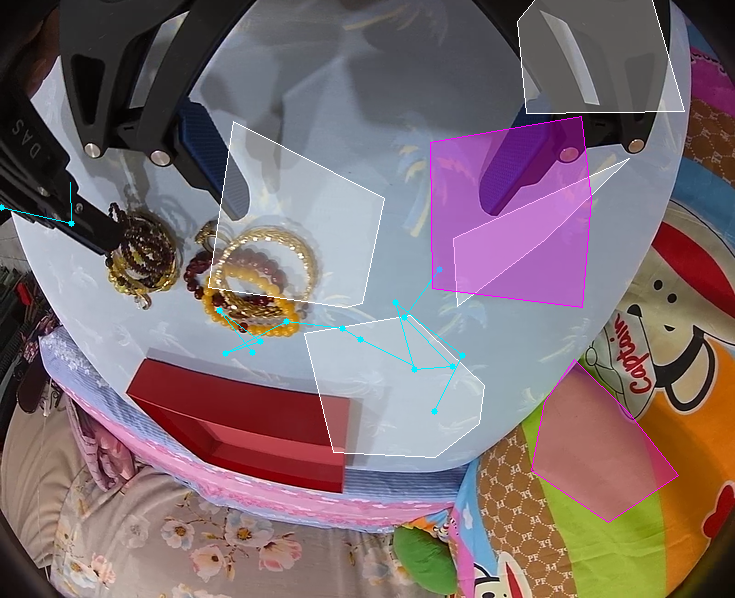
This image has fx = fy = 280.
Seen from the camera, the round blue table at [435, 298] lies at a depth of 0.164 meters.
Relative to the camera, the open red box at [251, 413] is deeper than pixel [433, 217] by 0.087 meters.
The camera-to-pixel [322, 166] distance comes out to 0.119 meters.
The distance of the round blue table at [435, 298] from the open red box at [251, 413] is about 0.181 meters.
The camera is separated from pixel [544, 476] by 0.222 meters.
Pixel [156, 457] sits 0.645 meters from the camera.
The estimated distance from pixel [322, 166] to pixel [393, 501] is 0.553 meters.
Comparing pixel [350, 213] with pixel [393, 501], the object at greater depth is pixel [393, 501].
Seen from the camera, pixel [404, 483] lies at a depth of 0.438 meters.
